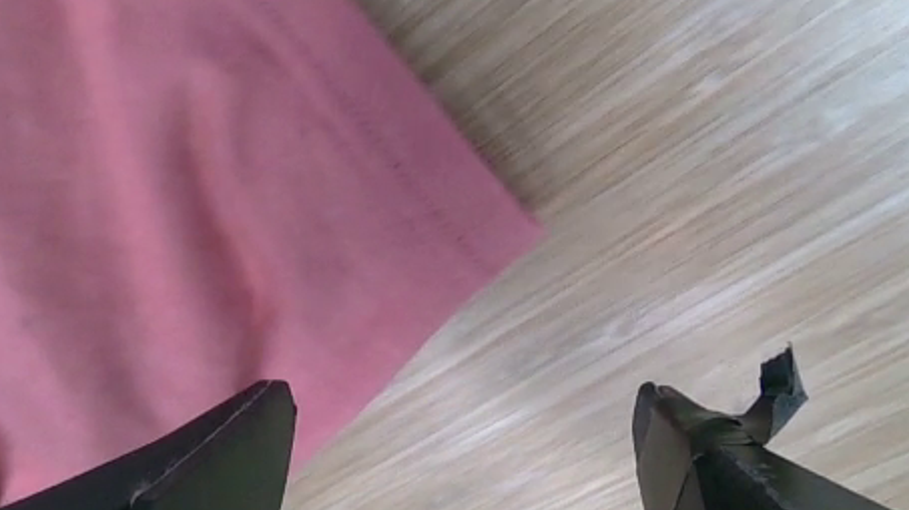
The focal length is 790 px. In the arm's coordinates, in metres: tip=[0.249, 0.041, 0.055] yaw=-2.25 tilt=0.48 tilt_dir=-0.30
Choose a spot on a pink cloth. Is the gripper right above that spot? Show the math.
Pink cloth: pixel (143, 179)
Going straight down, the gripper lands at: (499, 310)
Offset right in the picture ≈ -0.078 m
Offset up in the picture ≈ 0.032 m
Picture right, in the arm's axes = (cos(yaw), sin(yaw)) = (cos(-2.25), sin(-2.25)) = (-0.628, -0.778)
Picture up, in the arm's axes = (-sin(yaw), cos(yaw)) = (0.778, -0.628)
Move = offset right × picture right + offset up × picture up = -0.078 × (-0.628, -0.778) + 0.032 × (0.778, -0.628) = (0.074, 0.041) m
Goal = tip + move = (0.249, 0.041) + (0.074, 0.041) = (0.323, 0.082) m
Distance to move = √(0.074² + 0.041²) = 0.085 m
Lined up (within 0.02 m)? 0.085 ≥ 0.02, so no
